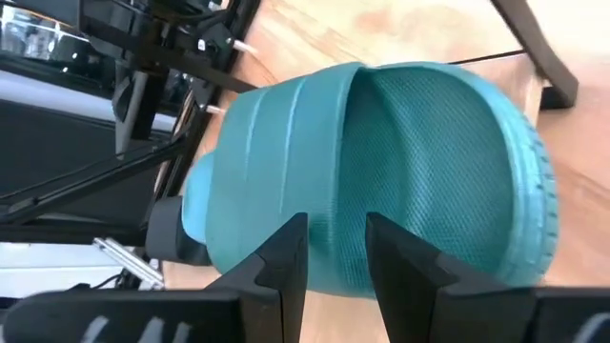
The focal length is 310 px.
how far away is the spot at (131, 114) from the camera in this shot 83.7 centimetres
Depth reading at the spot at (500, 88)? 12.1 centimetres
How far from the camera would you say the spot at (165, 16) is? 41.6 centimetres
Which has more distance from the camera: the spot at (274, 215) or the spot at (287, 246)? the spot at (274, 215)
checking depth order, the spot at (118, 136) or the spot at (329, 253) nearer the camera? the spot at (329, 253)
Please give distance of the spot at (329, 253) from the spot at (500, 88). 9.4 centimetres
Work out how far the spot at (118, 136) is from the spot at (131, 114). 11.0 centimetres
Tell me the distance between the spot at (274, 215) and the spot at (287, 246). 5.1 centimetres
